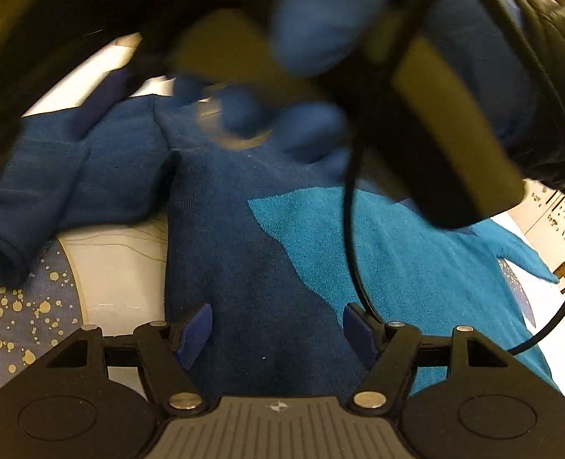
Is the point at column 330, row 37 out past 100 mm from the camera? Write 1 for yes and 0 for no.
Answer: 0
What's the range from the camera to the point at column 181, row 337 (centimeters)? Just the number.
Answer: 9.7
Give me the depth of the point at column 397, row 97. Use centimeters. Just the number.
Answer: 7.8
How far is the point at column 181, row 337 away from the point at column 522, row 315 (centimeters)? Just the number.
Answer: 43.6
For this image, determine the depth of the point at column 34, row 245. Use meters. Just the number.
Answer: 0.137
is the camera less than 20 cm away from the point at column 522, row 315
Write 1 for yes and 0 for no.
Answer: 0
